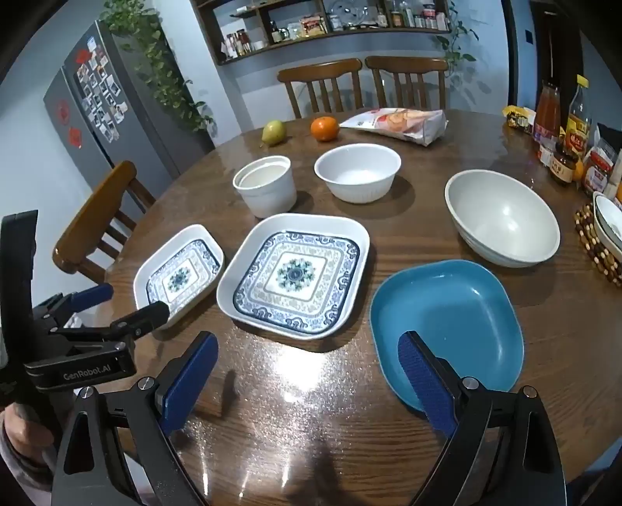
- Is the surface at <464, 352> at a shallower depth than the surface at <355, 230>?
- yes
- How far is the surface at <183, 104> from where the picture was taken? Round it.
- approx. 102 cm
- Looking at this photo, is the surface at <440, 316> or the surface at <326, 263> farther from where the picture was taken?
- the surface at <326, 263>
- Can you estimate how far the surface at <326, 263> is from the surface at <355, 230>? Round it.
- approx. 5 cm
